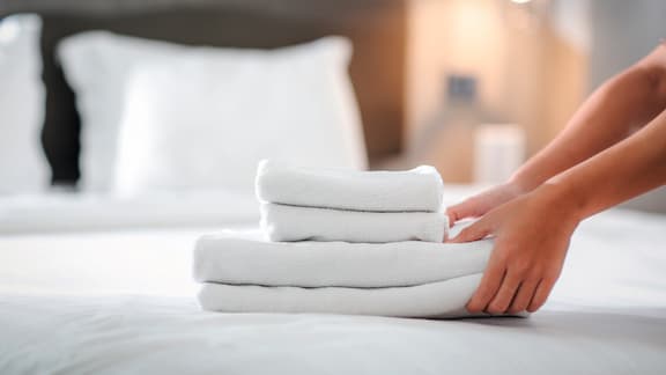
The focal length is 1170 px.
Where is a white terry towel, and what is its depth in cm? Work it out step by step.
Position in the image: (338, 277)
Opposite edges: (194, 274), (479, 279)
Size in the image = sqrt((479 - 194)**2 + (279 - 274)**2) = 285 px
True size ~ 30.6 cm
Depth = focal length * true size / size in the image = 1170 * 30.6 / 285 = 125.6 cm
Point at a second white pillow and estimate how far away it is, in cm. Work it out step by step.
Position in the image: (237, 116)
Opposite edges: (119, 139), (353, 95)
Size in the image = sqrt((353 - 119)**2 + (139 - 95)**2) = 238 px
True size ~ 53.0 cm
Depth = focal length * true size / size in the image = 1170 * 53.0 / 238 = 260.5 cm
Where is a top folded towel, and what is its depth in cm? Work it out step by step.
Position in the image: (349, 189)
Opposite edges: (257, 184), (439, 193)
Size in the image = sqrt((439 - 257)**2 + (193 - 184)**2) = 182 px
True size ~ 19.9 cm
Depth = focal length * true size / size in the image = 1170 * 19.9 / 182 = 127.9 cm
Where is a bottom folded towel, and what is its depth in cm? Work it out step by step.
Position in the image: (345, 299)
Opposite edges: (199, 299), (470, 296)
Size in the image = sqrt((470 - 199)**2 + (299 - 296)**2) = 271 px
True size ~ 29.2 cm
Depth = focal length * true size / size in the image = 1170 * 29.2 / 271 = 126.1 cm
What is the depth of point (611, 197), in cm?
130.6
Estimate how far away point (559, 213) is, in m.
1.27
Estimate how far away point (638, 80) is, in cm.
162.8
